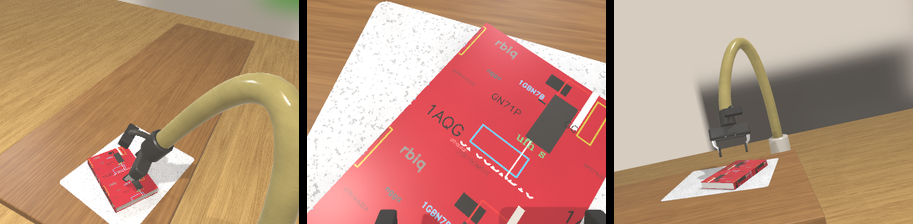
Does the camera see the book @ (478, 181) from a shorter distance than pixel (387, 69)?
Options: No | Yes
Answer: Yes
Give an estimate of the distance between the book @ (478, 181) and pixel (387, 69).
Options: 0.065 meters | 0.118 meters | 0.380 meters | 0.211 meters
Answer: 0.118 meters
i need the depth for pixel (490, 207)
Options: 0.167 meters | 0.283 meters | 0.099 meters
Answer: 0.167 meters
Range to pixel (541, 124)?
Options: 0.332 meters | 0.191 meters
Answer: 0.191 meters
